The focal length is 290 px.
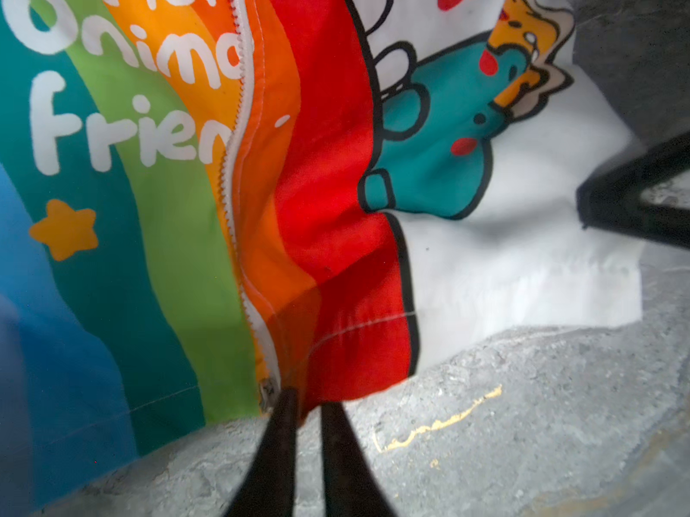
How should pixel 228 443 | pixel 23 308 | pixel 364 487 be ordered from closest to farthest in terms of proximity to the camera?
pixel 364 487, pixel 23 308, pixel 228 443

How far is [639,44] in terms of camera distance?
171mm

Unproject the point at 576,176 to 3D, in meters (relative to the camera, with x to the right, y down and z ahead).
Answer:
(0.078, -0.026, 0.107)

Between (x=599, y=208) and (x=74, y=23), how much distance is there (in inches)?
8.40

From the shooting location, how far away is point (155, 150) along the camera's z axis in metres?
0.126

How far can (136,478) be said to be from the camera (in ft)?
0.500

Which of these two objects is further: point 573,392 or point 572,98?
point 573,392

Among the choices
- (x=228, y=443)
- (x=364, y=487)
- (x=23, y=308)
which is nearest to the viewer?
(x=364, y=487)

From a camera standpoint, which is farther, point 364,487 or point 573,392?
point 573,392

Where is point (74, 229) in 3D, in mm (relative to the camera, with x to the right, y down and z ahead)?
(-118, -12, 113)

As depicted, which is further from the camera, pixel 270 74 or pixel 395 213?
pixel 270 74

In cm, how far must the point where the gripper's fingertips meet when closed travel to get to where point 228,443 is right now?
9.2

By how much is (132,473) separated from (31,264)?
0.389 feet

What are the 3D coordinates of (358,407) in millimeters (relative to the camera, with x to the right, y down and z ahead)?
(6, 73, 159)

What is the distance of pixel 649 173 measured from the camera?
0.318 ft

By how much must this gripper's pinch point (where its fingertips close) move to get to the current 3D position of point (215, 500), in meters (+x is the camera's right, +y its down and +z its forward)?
(-0.057, 0.075, 0.058)

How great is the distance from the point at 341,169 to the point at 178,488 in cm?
18.0

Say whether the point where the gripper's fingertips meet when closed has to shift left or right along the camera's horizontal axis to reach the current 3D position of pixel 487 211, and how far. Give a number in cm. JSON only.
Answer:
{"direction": "right", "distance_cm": 6.4}

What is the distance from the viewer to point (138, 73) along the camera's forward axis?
0.402 feet

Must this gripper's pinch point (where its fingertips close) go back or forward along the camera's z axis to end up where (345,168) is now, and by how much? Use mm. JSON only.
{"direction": "forward", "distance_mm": 31}

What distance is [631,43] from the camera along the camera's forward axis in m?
0.171

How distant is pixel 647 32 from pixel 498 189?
153 millimetres

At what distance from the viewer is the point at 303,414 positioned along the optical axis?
90 millimetres

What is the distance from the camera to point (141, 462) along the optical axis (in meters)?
0.153

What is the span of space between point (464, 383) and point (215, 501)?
144 millimetres

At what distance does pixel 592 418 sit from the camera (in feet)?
0.534

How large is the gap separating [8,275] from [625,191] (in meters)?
0.227
